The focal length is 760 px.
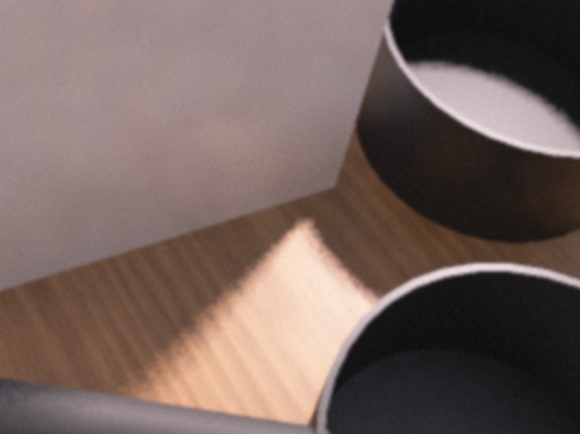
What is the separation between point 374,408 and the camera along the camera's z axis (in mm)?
412

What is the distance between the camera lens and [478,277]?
1.180 ft

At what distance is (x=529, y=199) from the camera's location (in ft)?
1.407

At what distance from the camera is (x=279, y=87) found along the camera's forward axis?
1.187 ft

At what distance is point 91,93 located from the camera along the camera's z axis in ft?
1.007

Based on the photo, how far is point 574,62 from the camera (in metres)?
0.534

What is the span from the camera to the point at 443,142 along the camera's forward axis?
0.414 metres

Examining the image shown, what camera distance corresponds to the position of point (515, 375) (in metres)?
0.431
